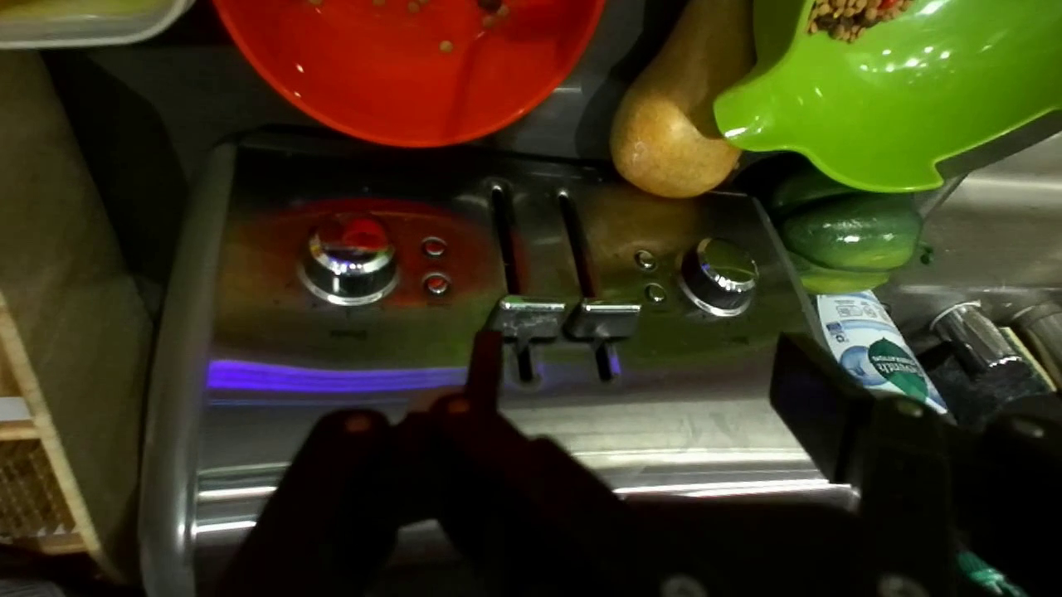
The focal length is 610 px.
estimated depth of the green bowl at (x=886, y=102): 28 centimetres
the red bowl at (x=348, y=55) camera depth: 25 centimetres
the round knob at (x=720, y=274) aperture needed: 3 centimetres
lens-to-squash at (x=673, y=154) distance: 27 centimetres
